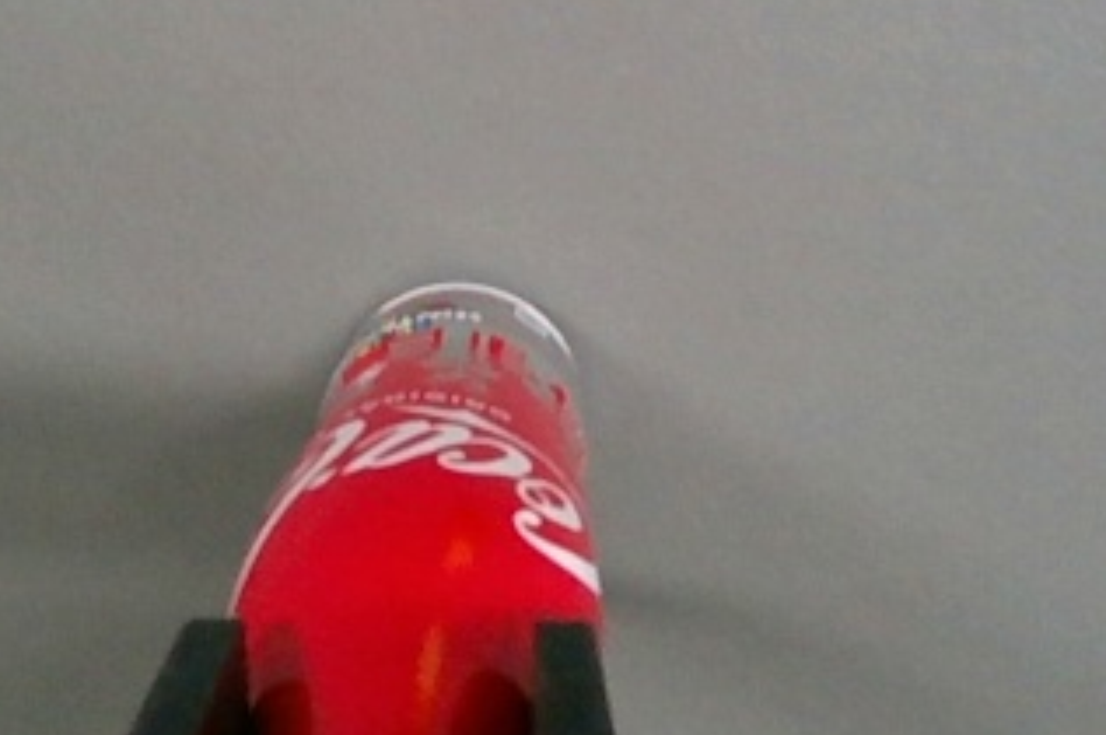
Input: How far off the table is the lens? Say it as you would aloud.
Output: Twenty-eight centimetres
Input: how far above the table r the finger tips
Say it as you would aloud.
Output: Fourteen centimetres
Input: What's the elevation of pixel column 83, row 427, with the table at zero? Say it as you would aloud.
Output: Zero centimetres
